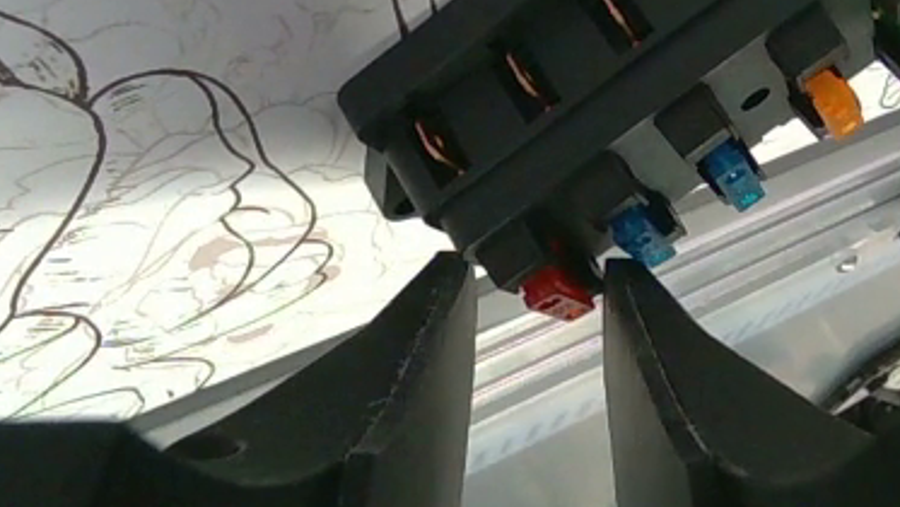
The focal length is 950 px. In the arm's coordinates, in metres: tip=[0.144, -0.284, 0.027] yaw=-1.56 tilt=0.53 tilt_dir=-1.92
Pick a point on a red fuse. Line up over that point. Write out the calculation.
Red fuse: at (553, 293)
Going straight down, the gripper lands at: (443, 160)
Error right in the image: about 0.001 m
Error up in the image: about 0.017 m, after correcting for the viewing angle (in raw pixels, the point is below the landing spot)
Image right, in the arm's axes = (cos(yaw), sin(yaw)) = (cos(-1.56), sin(-1.56)) = (0.011, -1.000)
Image up, in the arm's axes = (-sin(yaw), cos(yaw)) = (1.000, 0.011)
Move = error right * image right + error up * image up = 0.001 * (0.011, -1.000) + 0.017 * (1.000, 0.011) = (0.017, -0.001) m
New position = tip + move = (0.144, -0.284) + (0.017, -0.001) = (0.161, -0.285) m
Length of the move = sqrt(0.017^2 + (-0.001)^2) = 0.017 m
Already lined up (within 0.02 m)? 0.017 < 0.02, so yes
